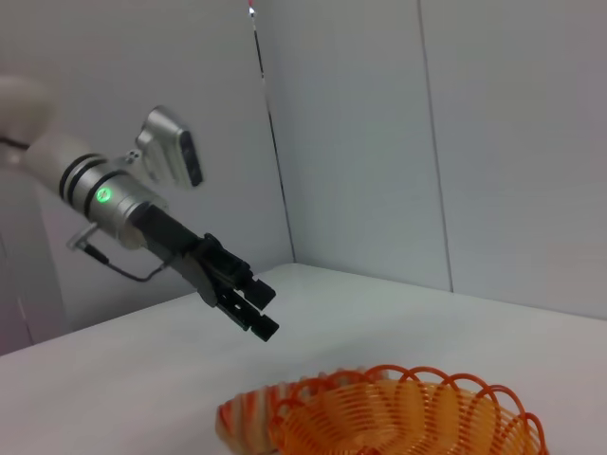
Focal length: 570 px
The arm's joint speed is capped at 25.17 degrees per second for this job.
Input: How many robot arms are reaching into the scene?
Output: One
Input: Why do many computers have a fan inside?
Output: A fan moves air through the computer to keep its parts from overheating.
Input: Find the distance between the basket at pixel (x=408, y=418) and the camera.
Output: 413 mm.
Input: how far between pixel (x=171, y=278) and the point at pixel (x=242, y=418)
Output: 596 mm.
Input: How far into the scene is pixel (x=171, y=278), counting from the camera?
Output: 989 mm.
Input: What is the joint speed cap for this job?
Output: The joint speed is capped at 25.17 degrees per second.
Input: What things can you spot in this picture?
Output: Robot arm, basket, striped item, table, wall panels
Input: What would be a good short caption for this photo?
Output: Robot arm poised over a white table
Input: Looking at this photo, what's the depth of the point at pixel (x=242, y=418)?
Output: 426 mm.
